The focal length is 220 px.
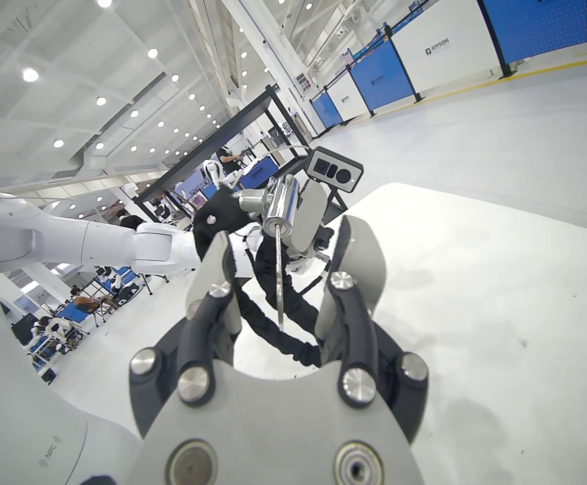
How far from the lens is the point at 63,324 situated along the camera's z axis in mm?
3959

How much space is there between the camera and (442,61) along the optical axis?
9.468 ft

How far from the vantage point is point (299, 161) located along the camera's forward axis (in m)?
1.153

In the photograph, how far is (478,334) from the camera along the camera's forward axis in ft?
0.796

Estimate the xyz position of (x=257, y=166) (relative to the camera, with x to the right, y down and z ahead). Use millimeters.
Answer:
(-261, -591, 2014)

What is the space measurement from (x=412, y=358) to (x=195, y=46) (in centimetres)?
624.1

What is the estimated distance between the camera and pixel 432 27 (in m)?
2.699

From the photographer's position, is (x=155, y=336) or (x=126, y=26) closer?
(x=155, y=336)

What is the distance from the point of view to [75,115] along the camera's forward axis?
383.1 centimetres

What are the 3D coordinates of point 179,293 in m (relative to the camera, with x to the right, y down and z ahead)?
(-1.595, 0.960, 3.285)

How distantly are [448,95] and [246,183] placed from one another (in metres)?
3.219

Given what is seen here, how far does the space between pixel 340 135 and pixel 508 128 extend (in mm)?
3642

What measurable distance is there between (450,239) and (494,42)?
361.1 centimetres

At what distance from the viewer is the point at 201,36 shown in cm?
432.5

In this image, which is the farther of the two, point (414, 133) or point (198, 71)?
point (198, 71)

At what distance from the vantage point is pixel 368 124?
4.422 metres

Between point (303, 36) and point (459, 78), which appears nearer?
point (459, 78)

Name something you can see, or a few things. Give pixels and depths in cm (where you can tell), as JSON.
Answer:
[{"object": "thin key", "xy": [279, 280]}, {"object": "shiny silver lock", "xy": [281, 205], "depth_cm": 14.2}]
